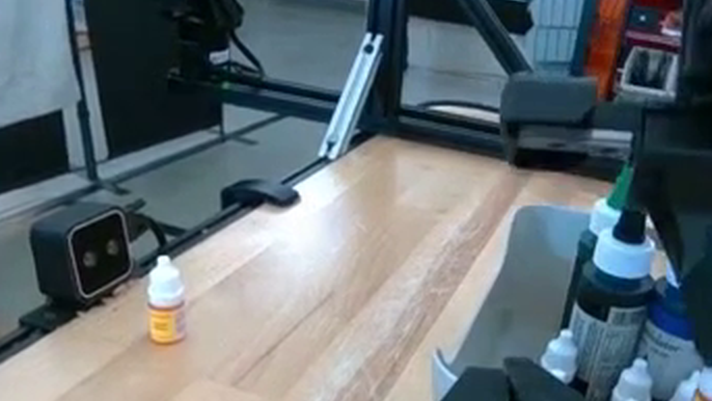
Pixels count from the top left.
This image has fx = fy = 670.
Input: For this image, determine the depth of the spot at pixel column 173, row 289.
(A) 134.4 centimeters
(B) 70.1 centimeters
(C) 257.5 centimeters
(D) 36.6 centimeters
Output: D
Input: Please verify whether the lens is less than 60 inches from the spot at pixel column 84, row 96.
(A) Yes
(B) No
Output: B
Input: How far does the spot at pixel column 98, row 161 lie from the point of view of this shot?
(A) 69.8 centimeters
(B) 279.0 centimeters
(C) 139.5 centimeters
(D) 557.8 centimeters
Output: B
